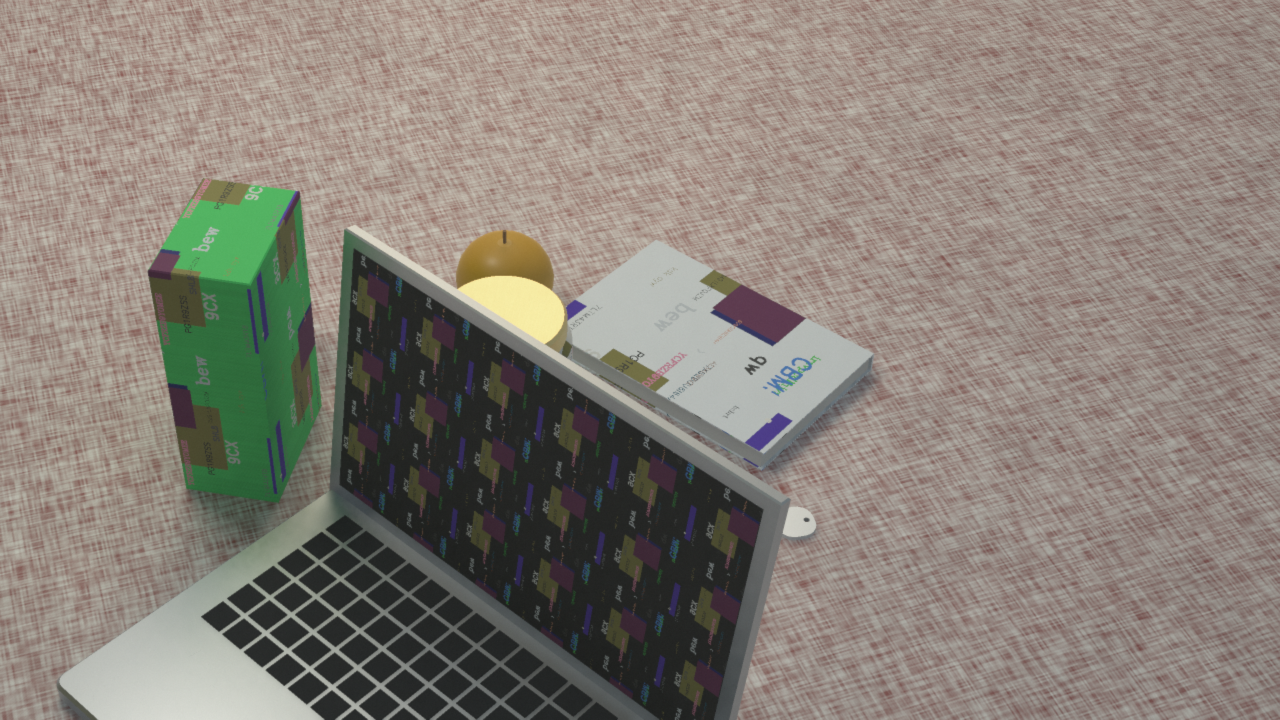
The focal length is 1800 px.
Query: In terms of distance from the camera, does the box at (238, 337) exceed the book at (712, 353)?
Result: No.
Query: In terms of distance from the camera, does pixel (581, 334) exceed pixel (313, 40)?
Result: No.
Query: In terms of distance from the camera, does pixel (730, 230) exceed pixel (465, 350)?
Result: Yes.
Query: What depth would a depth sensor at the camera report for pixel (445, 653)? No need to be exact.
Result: The camera is 1.03 m from pixel (445, 653).
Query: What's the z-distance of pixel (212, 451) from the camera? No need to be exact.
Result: 1.11 m.
